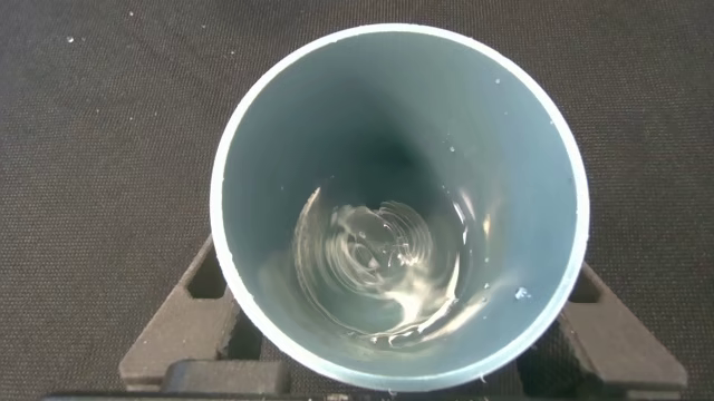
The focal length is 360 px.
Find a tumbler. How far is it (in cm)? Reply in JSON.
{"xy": [269, 134], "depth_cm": 9.0}
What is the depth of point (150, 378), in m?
0.07
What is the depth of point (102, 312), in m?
0.16
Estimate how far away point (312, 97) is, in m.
0.10
